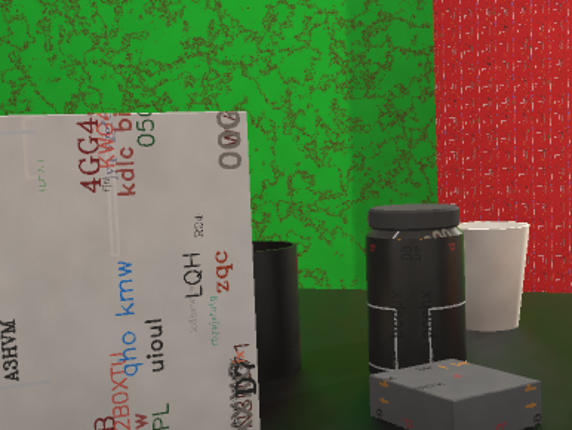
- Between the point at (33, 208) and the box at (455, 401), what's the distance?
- About 26.3cm, straight-line.
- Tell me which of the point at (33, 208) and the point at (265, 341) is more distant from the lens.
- I'd go with the point at (265, 341).
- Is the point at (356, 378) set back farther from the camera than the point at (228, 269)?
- Yes
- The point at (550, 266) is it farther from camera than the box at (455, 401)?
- Yes
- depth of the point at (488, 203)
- Depth: 287.6cm.
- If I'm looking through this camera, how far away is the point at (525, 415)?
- Estimated at 61.2cm.
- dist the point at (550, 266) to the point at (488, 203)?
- It comes to 25.2cm.
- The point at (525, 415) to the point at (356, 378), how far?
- Somewhere around 17.7cm.
